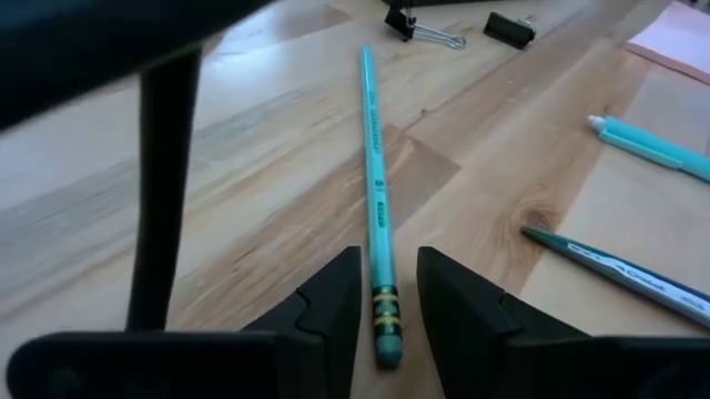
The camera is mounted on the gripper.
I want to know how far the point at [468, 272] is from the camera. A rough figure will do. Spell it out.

nine centimetres

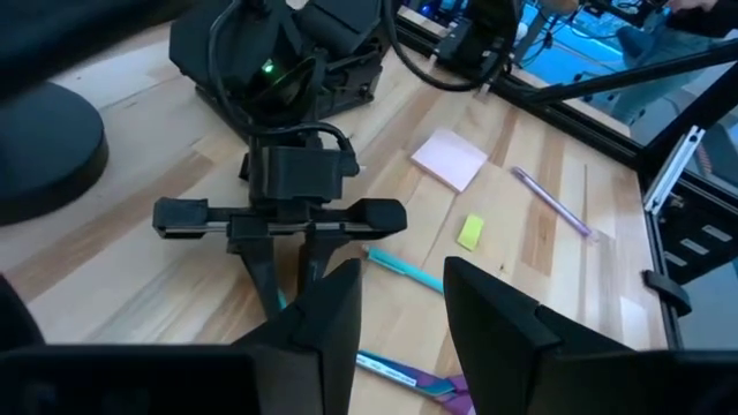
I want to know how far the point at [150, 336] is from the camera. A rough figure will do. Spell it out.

twenty-five centimetres

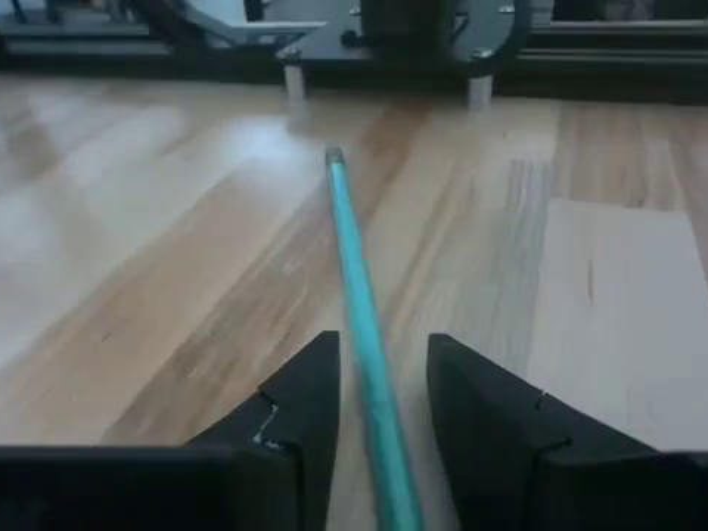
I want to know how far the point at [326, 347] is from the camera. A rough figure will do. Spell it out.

ten centimetres

